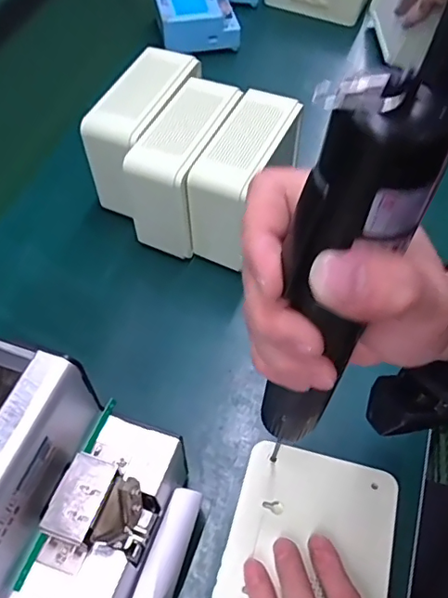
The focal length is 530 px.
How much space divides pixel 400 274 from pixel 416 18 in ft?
1.930

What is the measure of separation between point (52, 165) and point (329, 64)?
0.380 m

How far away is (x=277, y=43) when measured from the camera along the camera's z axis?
73.8 centimetres

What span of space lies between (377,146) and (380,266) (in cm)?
3.8

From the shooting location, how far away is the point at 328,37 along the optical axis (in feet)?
2.496

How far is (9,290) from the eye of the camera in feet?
1.610

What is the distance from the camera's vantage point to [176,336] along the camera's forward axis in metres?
0.457

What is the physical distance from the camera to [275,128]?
492mm

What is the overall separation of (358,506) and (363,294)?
0.221 metres

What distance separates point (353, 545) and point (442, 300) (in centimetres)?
20.6

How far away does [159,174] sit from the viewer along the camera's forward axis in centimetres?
44.2

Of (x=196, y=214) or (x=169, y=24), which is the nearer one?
(x=196, y=214)

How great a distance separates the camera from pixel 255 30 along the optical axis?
0.740 m

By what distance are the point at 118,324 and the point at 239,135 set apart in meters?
0.198

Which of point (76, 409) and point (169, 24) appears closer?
point (76, 409)

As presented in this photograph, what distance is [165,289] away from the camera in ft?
1.618

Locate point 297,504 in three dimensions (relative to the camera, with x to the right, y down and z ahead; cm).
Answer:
(4.8, 13.6, 33.3)

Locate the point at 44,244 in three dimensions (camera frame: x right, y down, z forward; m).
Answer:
(-0.177, -0.051, 0.539)

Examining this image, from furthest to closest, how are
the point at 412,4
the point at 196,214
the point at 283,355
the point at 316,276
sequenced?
1. the point at 412,4
2. the point at 196,214
3. the point at 283,355
4. the point at 316,276

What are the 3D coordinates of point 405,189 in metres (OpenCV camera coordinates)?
(0.054, -0.032, 0.156)

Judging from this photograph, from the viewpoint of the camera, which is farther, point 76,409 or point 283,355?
point 76,409

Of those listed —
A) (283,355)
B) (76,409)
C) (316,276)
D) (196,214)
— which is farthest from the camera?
(196,214)

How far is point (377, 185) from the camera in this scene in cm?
15.6
